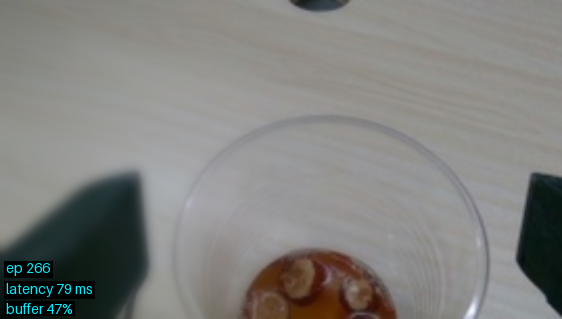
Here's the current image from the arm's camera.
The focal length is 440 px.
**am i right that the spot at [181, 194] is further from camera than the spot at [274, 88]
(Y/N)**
N

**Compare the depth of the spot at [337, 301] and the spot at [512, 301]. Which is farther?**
the spot at [512, 301]

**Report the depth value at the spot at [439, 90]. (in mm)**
268 mm

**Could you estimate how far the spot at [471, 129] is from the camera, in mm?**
247 mm

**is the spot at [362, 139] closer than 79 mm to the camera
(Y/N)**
N

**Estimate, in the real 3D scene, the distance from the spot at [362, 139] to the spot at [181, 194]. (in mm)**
126 mm

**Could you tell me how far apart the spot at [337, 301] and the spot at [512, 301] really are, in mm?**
85 mm

